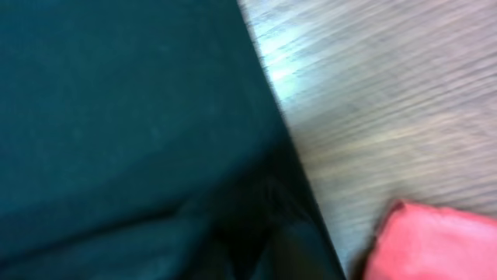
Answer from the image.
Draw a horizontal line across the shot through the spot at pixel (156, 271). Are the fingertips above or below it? above
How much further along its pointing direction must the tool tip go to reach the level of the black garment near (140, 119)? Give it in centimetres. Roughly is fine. 9
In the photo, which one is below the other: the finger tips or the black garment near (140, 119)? the finger tips
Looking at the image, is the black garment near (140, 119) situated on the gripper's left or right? left
